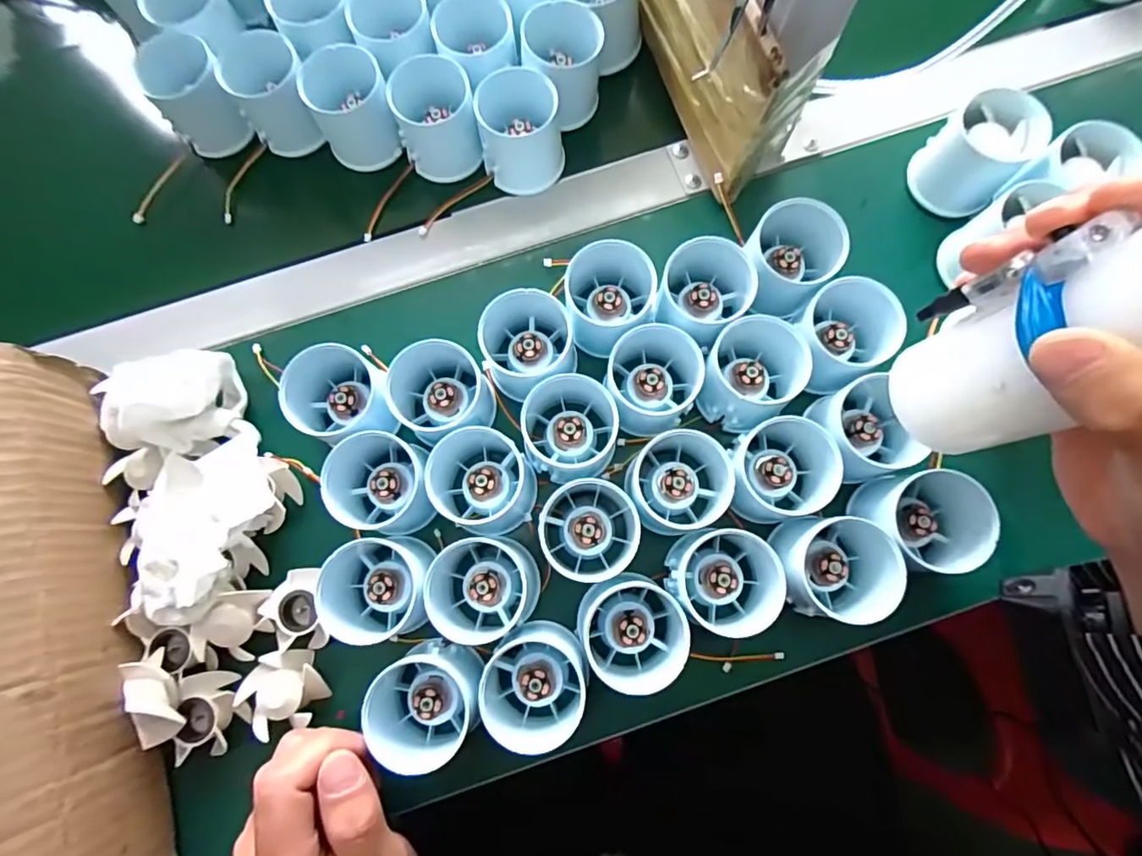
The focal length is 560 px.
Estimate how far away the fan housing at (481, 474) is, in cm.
31.2
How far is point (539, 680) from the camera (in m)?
0.262
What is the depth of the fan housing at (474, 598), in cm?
29.8
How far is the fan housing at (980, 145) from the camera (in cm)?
34.7
